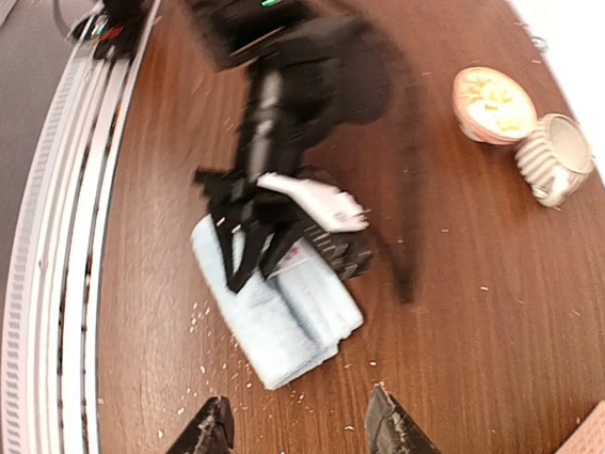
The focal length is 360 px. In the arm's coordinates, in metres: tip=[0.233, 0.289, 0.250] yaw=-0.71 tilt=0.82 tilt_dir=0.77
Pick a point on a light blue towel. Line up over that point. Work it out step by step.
Light blue towel: at (288, 321)
Spot straight below the gripper: (277, 382)
Error right in the image: about 0.010 m
Error up in the image: about 0.056 m
Image right, in the arm's axes = (cos(yaw), sin(yaw)) = (cos(-0.71), sin(-0.71)) = (0.758, -0.652)
Image up, in the arm's axes = (-sin(yaw), cos(yaw)) = (0.652, 0.758)
Move = error right * image right + error up * image up = 0.010 * (0.758, -0.652) + 0.056 * (0.652, 0.758) = (0.044, 0.036) m
Target = tip + move = (0.233, 0.289) + (0.044, 0.036) = (0.277, 0.325) m
Length of the move = sqrt(0.044^2 + 0.036^2) = 0.057 m
Lined up before moving (within 0.02 m)? 0.057 >= 0.02, so no
